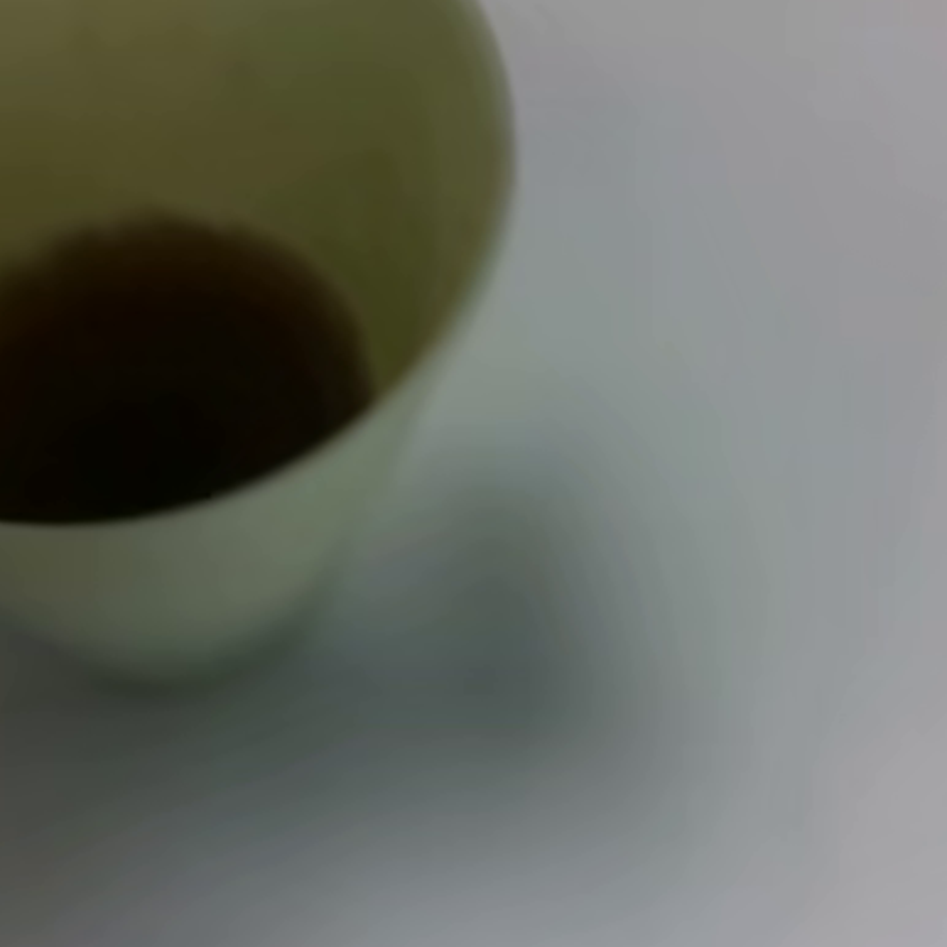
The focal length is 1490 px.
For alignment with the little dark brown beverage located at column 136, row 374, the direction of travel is left.
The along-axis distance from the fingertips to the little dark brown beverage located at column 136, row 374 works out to 10.6 cm.
